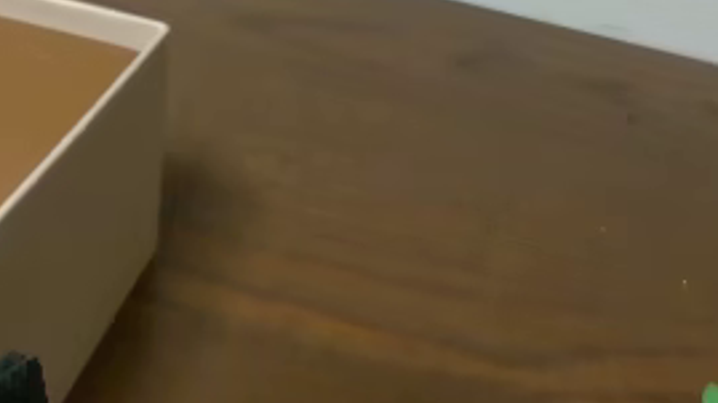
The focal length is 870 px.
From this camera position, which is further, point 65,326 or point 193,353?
point 193,353

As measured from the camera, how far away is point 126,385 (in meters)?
0.305

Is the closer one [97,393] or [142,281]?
[97,393]

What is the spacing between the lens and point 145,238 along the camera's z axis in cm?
33.1

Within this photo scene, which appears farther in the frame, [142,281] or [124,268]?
[142,281]

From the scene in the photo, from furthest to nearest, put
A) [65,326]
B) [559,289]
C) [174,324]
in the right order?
[559,289] > [174,324] > [65,326]

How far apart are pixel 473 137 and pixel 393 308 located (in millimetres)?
143

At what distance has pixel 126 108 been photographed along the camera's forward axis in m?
0.270

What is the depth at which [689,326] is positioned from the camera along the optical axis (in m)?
0.369

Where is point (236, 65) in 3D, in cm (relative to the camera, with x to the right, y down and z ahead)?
(-6.6, -7.5, 48.0)

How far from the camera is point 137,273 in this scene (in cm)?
33.0

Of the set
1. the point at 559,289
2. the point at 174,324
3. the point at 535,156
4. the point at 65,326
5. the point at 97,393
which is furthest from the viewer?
the point at 535,156

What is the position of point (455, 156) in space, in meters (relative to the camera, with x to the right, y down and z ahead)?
(0.051, -0.024, 0.446)

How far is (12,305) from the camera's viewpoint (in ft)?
0.743

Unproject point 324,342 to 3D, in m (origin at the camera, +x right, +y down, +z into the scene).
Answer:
(-0.012, 0.052, 0.332)

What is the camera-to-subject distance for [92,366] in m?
0.308

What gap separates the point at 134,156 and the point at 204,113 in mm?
155

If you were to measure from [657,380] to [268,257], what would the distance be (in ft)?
0.539

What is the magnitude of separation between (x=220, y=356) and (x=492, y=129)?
0.215 meters

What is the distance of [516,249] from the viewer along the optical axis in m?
0.394

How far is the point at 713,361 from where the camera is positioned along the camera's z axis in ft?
1.165

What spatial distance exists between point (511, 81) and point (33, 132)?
0.291 metres

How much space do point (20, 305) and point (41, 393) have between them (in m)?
0.140
